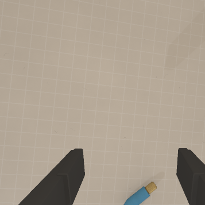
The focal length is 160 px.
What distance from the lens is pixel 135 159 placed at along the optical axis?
8.24 inches

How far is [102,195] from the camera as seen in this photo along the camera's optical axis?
0.210 metres

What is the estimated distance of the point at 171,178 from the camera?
0.678 feet

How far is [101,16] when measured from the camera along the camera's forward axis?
8.51 inches

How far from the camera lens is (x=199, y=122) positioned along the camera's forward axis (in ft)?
0.680

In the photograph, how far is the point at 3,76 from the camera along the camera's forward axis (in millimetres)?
218

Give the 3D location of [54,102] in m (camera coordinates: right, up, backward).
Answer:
(-0.058, -0.002, -0.215)

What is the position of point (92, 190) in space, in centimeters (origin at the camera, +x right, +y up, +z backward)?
(-1.1, -11.7, -21.0)

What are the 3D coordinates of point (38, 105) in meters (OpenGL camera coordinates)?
(-0.078, -0.004, -0.216)

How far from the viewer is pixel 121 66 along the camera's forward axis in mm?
213

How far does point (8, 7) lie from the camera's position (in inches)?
8.66

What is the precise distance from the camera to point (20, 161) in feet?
0.704
